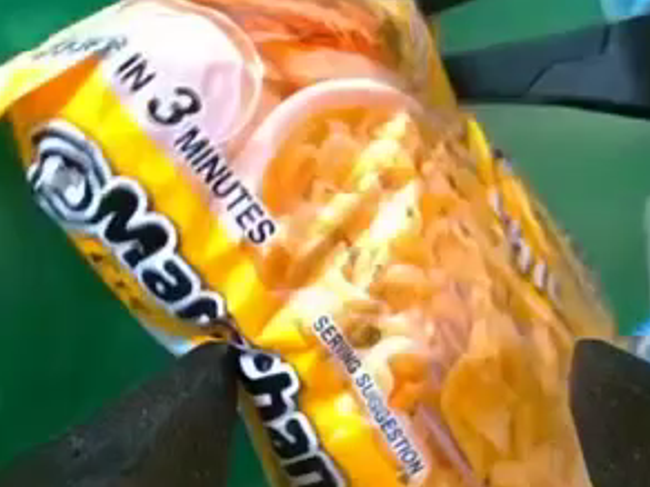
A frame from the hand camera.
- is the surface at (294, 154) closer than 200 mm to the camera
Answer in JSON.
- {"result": true}
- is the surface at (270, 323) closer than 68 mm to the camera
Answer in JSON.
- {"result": false}
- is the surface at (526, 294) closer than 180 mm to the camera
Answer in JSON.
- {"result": true}
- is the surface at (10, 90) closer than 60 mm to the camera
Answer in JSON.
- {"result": false}
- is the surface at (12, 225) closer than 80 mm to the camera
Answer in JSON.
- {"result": false}
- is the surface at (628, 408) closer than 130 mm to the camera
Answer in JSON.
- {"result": true}
